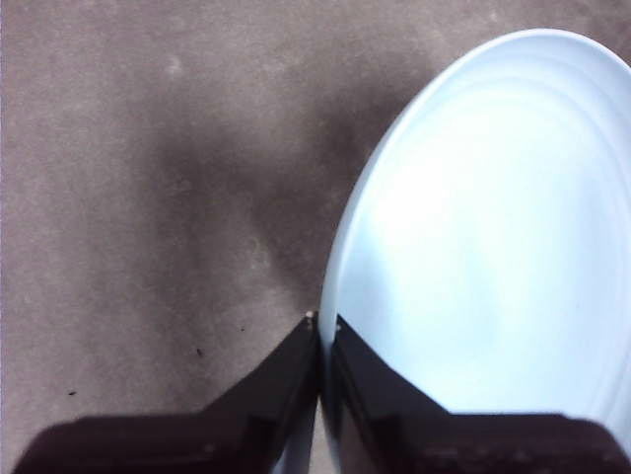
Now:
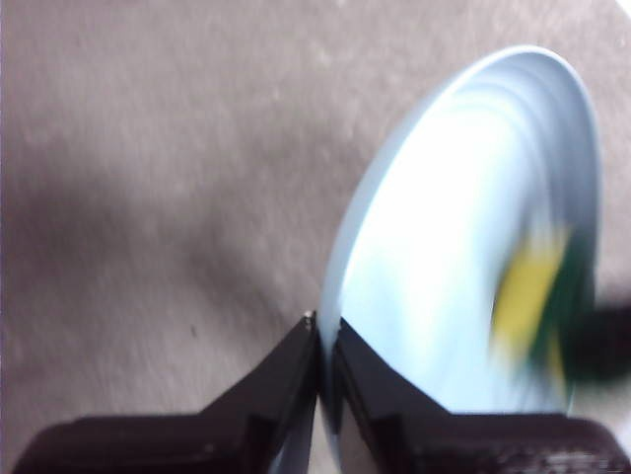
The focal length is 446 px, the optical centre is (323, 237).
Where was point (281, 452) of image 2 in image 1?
on the gripper
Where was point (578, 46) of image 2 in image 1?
out of view
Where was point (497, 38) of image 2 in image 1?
out of view
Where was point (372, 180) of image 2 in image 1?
moved
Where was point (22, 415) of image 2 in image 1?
[272, 313]
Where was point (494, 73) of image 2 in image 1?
moved
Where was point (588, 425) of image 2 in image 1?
on the gripper
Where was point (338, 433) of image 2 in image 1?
on the gripper
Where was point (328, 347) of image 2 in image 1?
on the gripper
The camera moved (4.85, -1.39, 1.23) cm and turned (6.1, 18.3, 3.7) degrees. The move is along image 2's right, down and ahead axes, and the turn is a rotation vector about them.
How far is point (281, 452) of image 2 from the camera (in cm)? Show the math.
Same point in image 1: it moves with the camera, so can't triangulate
Depth by eye ≈ 7.8 cm
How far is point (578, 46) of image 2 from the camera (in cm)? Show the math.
Same point in image 1: out of view, so can't triangulate
Depth by eye ≈ 64.3 cm
